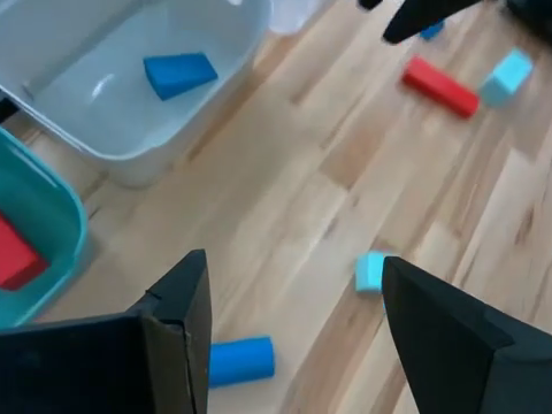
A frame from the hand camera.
Stitching this image onto the right end of a panorama, would the blue block at [179, 73] sit nearer the stitch line than the far edge?
A) yes
B) no
=> A
To keep a napkin apart from the blue block at [179, 73], which side of the photo, right or left, should it be placed on?
A) right
B) left
=> A
